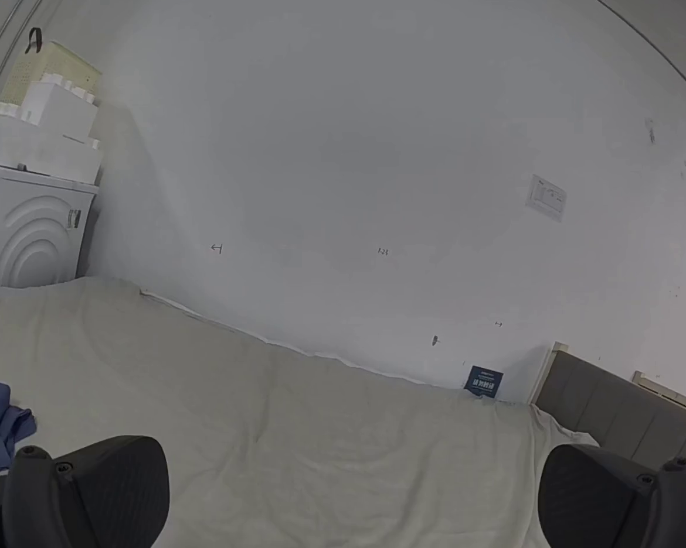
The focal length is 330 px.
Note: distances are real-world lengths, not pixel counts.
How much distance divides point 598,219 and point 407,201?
105.7 centimetres

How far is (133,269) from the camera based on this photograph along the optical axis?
1265 mm

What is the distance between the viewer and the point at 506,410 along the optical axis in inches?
45.87

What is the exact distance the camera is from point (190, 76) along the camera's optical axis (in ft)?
4.02

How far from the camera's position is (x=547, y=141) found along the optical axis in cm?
132.9

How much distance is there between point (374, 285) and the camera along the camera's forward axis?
132.6 centimetres

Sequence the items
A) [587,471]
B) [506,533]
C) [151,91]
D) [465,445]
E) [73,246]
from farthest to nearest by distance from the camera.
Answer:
1. [151,91]
2. [73,246]
3. [465,445]
4. [506,533]
5. [587,471]

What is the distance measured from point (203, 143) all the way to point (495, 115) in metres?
1.29

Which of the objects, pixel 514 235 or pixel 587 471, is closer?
pixel 587 471

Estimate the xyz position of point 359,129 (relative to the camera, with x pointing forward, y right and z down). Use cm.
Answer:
(128.5, 6.4, -59.7)

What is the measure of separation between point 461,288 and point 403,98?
85.9 centimetres

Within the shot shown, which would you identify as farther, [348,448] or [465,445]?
[465,445]

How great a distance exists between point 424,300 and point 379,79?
3.178 feet

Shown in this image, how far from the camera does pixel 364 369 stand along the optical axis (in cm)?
121.1

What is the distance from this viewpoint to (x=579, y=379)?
1.08 meters

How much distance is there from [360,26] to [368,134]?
55.7 cm

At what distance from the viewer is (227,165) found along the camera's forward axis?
126.7 centimetres

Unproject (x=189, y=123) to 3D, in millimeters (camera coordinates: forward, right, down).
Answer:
(1244, -660, -646)

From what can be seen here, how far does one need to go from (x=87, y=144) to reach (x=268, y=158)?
2.524ft

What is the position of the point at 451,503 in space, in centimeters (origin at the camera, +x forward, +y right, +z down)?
(51.8, 20.7, 44.5)

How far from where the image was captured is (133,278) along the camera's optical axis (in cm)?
126.7

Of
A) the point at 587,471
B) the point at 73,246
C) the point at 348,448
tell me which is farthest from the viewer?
the point at 73,246

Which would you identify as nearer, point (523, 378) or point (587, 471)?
point (587, 471)
